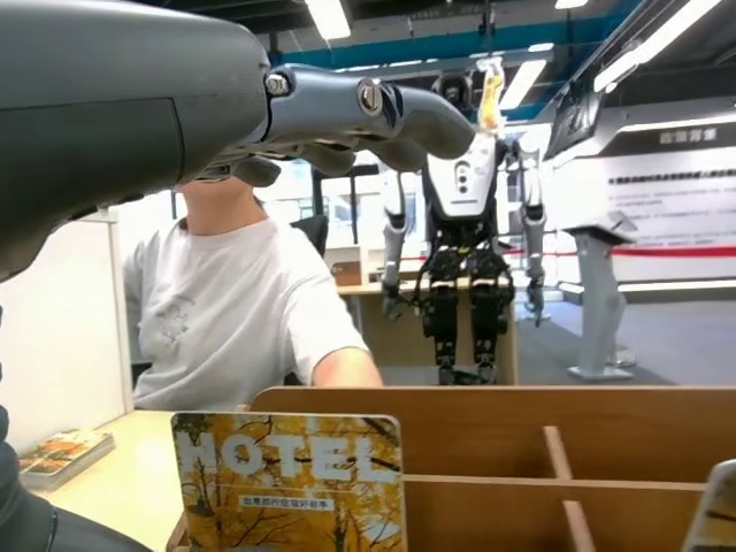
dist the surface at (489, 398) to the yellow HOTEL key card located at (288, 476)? 7.3 cm
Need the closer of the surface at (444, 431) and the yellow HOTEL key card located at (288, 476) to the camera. The yellow HOTEL key card located at (288, 476)
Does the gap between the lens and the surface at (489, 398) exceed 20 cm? No
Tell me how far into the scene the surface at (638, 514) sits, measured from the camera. 12.8 cm
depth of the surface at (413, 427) 16.4 cm
